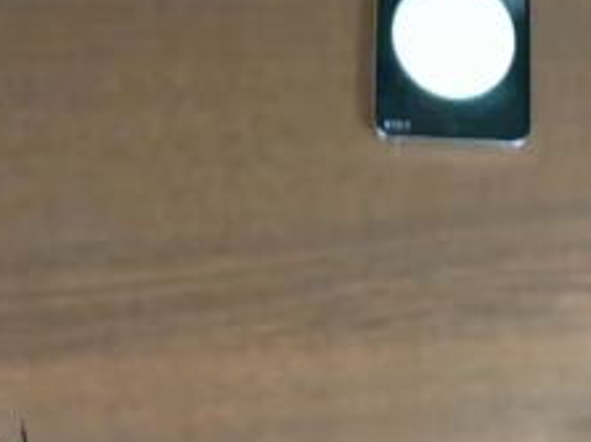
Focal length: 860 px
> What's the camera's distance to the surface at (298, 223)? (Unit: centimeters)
37.8 centimeters
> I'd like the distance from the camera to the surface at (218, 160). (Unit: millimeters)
379 millimeters
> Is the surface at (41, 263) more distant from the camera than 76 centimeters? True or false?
false
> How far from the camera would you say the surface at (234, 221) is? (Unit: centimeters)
37.7 centimeters
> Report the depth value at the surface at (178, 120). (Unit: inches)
15.0 inches
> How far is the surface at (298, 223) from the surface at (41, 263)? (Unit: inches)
4.1 inches
